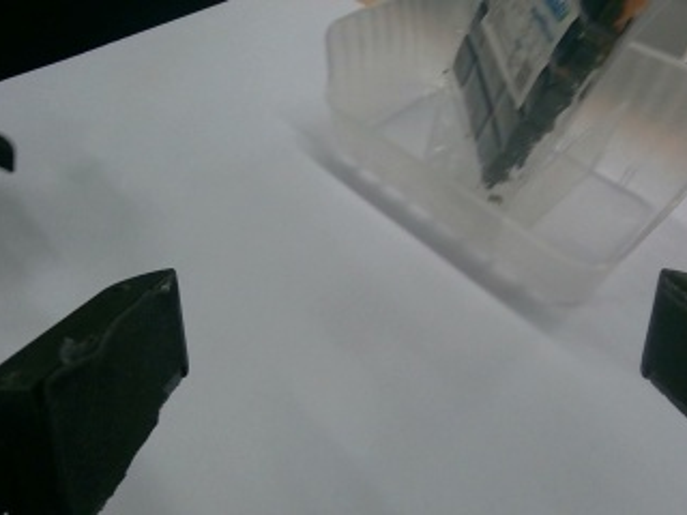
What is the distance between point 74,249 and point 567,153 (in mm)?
354

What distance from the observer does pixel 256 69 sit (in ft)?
1.474

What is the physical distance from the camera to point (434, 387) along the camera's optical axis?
25.0 cm

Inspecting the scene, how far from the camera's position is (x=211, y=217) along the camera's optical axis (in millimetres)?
336

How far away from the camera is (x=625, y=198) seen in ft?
1.065

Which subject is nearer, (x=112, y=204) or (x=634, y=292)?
(x=634, y=292)

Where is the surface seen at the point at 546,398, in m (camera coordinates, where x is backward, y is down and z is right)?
(-0.242, 0.075, 0.109)

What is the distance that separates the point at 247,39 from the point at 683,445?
0.492 meters

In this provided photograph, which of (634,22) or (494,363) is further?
(494,363)

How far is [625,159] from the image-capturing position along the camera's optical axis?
321 mm

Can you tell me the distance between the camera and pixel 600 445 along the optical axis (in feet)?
0.739

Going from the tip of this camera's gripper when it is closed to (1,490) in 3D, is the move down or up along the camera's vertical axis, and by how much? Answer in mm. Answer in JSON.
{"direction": "down", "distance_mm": 20}

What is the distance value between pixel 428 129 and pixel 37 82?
0.367 metres

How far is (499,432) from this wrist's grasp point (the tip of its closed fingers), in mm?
159

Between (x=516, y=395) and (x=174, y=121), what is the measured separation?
1.132 ft

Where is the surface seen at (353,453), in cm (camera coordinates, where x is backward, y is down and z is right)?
(-23.2, 9.8, 0.5)

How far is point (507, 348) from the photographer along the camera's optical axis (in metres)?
0.260

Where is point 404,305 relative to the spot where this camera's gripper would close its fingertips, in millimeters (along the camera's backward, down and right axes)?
(-171, 21, 22)

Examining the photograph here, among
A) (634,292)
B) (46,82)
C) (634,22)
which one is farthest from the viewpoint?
(46,82)

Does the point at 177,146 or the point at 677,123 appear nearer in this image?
the point at 677,123

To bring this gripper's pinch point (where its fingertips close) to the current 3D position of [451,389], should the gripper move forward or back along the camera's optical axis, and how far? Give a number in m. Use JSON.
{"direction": "forward", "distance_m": 0.137}

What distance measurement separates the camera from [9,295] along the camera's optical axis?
0.307m

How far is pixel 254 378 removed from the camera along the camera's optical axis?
0.261 metres

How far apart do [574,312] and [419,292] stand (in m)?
0.094

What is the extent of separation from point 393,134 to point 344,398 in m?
0.221

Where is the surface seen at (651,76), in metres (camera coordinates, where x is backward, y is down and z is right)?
(-0.280, -0.114, 0.194)

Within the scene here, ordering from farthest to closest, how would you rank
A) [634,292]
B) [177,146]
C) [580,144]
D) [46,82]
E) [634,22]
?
1. [46,82]
2. [177,146]
3. [580,144]
4. [634,292]
5. [634,22]
